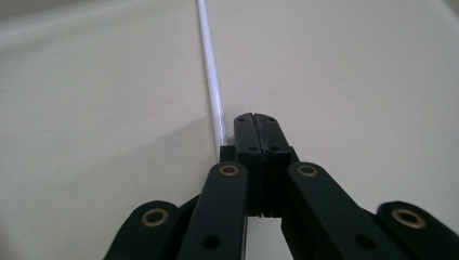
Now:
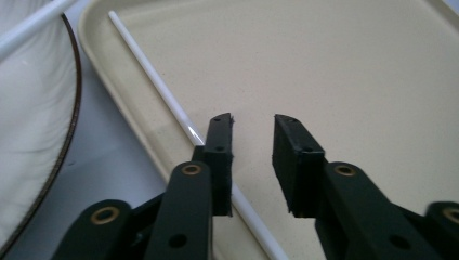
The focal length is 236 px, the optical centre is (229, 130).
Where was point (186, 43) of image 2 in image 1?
[93, 76]
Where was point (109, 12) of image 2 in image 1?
out of view
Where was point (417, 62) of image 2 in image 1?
[419, 77]
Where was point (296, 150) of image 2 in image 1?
on the gripper
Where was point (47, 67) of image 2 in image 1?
out of view
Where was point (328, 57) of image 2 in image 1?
[306, 81]
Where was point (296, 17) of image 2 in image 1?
[266, 23]
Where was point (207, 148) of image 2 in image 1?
on the gripper
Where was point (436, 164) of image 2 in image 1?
hidden
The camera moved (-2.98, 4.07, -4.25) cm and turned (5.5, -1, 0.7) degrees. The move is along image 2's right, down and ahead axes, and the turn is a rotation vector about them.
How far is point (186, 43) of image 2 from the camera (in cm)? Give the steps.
Match in image 1: (93, 76)
Lens distortion: small
With the camera's turn undone = (93, 76) rotated by (-5.5, 1, -0.7) degrees = (100, 101)
Shift in x = 100 − 186 = -86 px
Pixels from centre = 100 − 229 = -129 px
Depth = (focal length × move right − pixels from centre × move ahead) ÷ shift = (236 × (-2.98) − (-129) × (-4.25)) ÷ (-86) = (-703.28 − 548.25) ÷ (-86) = -1251.53 ÷ (-86) = 14.6 cm
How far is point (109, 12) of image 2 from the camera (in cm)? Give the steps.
Match in image 1: out of view, so can't triangulate
Depth by eye ≈ 13.0 cm
